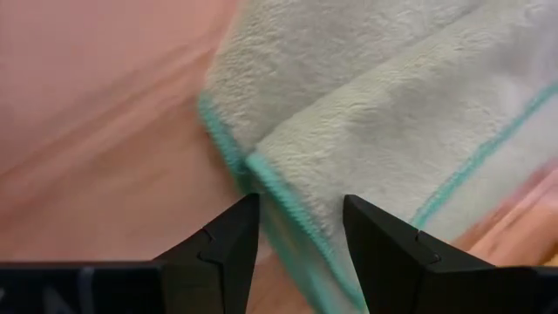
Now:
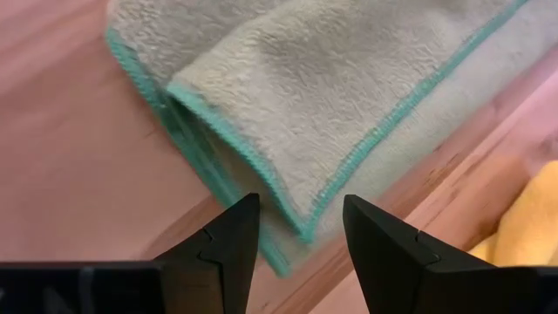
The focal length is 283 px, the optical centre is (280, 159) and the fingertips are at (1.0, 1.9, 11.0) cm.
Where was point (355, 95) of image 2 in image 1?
[420, 155]
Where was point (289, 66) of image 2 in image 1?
[368, 133]
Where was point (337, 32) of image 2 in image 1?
[414, 99]
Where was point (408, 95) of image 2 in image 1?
[469, 157]
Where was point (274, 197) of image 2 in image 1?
[326, 262]
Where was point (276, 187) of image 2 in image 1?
[328, 252]
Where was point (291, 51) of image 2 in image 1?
[373, 119]
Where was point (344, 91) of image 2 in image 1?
[411, 151]
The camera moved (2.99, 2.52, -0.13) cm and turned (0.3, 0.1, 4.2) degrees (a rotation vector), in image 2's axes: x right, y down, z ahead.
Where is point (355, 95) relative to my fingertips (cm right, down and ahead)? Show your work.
Match in image 1: (420, 155)
Lens distortion: small
Without the rotation = (420, 155) rotated by (-0.3, -0.1, -4.2) degrees = (419, 146)
Shift in x = 419 - 355 = 64 px
Pixels from centre = 419 - 280 = 139 px
Depth = (focal length * move right - pixels from centre * move ahead) / shift = (283 * 2.99 - 139 * (-0.13)) / 64 = (846.17 - (-18.07)) / 64 = 864.24 / 64 = 13.5 cm
Right of the camera = (x - centre x) * depth / focal length = (355 - 280) * 13.5 / 283 = 3.6 cm
Down from the camera = (y - centre y) * depth / focal length = (95 - 159) * 13.5 / 283 = -3.1 cm
From the fingertips = (right, down, depth) - fingertips = (3.6, -3.1, 13.5) - (1.0, 1.9, 11.0) = (2.6, -5.0, 2.5) cm
Between the fingers? no
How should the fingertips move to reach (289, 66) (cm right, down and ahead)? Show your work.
Match in image 1: (368, 133)
Lens distortion: small
Without the rotation = (368, 133) rotated by (-0.3, -0.1, -4.2) degrees = (365, 128)
Shift in x = 365 - 289 = 76 px
Pixels from centre = 365 - 280 = 85 px
Depth = (focal length * move right - pixels from centre * move ahead) / shift = (283 * 2.99 - 85 * (-0.13)) / 76 = (846.17 - (-11.05)) / 76 = 857.22 / 76 = 11.3 cm
Right of the camera = (x - centre x) * depth / focal length = (289 - 280) * 11.3 / 283 = 0.4 cm
Down from the camera = (y - centre y) * depth / focal length = (66 - 159) * 11.3 / 283 = -3.7 cm
From the fingertips = (right, down, depth) - fingertips = (0.4, -3.7, 11.3) - (1.0, 1.9, 11.0) = (-0.6, -5.6, 0.3) cm
Between the fingers? no
